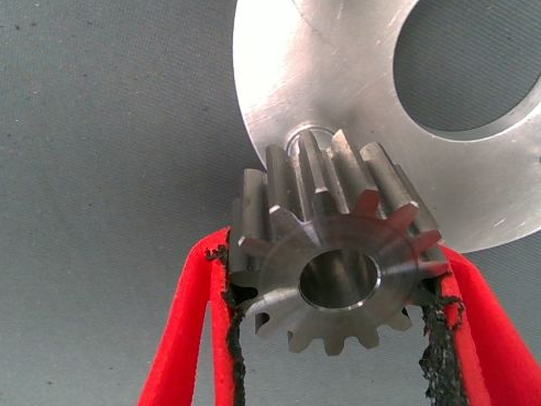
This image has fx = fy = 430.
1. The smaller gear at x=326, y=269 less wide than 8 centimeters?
yep
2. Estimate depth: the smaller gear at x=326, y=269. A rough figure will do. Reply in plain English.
Along the camera's viewing axis, the smaller gear at x=326, y=269 is 8 centimeters out.
